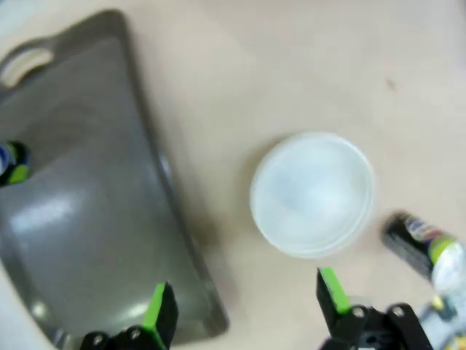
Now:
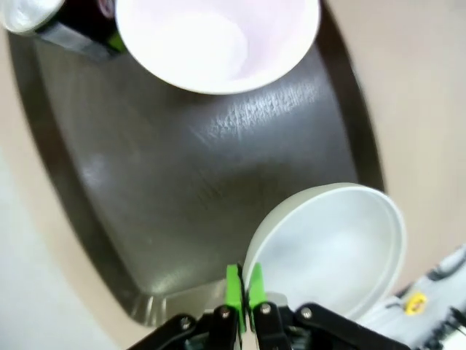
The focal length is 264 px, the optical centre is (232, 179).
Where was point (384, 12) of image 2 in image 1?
[252, 123]
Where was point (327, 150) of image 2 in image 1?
[172, 264]
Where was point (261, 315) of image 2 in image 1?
on the gripper
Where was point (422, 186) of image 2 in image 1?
[292, 295]
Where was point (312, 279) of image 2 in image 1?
out of view
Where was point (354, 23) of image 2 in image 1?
[207, 146]
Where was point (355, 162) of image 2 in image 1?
[200, 275]
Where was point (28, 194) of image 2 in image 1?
out of view
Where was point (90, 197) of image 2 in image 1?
[25, 266]
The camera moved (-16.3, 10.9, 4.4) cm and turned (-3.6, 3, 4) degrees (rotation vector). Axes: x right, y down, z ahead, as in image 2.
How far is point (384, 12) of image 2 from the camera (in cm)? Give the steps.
Match in image 1: (252, 123)
Lens distortion: too large to triangulate
Depth: about 21.1 cm
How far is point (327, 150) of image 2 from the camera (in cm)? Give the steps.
Match in image 1: (172, 264)
Lens distortion: too large to triangulate
Depth: about 23.6 cm
